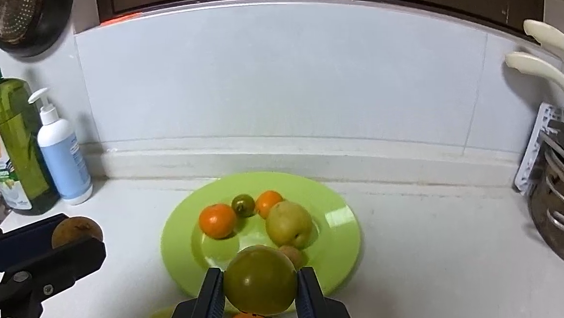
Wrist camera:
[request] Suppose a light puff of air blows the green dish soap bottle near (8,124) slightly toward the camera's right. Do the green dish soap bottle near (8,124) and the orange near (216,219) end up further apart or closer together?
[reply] closer together
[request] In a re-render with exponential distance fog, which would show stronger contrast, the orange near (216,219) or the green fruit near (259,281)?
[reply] the green fruit
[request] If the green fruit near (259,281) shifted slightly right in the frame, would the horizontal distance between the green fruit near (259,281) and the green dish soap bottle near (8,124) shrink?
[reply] no
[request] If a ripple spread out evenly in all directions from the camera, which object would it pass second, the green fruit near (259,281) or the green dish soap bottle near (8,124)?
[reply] the green dish soap bottle
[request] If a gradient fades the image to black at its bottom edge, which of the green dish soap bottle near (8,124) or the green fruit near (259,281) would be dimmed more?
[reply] the green fruit
